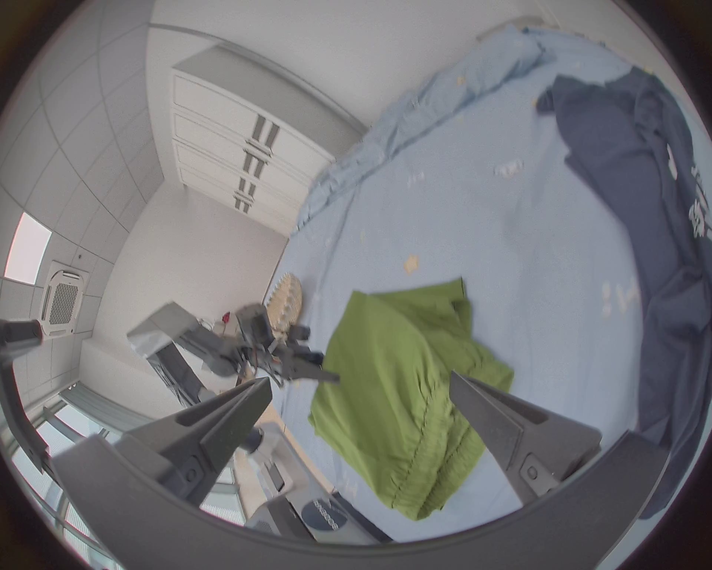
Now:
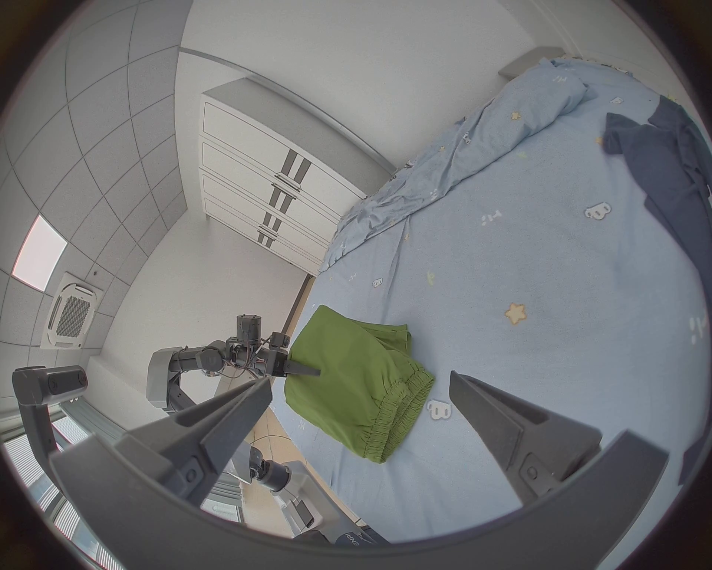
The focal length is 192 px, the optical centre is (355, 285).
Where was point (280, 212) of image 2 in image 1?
[254, 177]
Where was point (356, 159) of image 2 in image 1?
[327, 121]
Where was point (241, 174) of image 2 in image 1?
[214, 142]
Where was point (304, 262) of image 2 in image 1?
[280, 225]
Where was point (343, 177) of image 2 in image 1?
[312, 141]
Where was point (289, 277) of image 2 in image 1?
[268, 241]
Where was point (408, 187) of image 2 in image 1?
[364, 151]
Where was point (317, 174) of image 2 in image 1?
[287, 139]
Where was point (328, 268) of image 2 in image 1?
[297, 230]
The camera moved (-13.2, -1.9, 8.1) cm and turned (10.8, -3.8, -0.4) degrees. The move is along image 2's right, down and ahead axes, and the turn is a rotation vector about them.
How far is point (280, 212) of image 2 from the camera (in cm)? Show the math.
Match in image 1: (254, 177)
Lens distortion: too large to triangulate
Depth by eye ≈ 174.3 cm
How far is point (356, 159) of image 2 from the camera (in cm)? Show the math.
Match in image 1: (327, 121)
Lens distortion: too large to triangulate
Depth by eye ≈ 140.2 cm
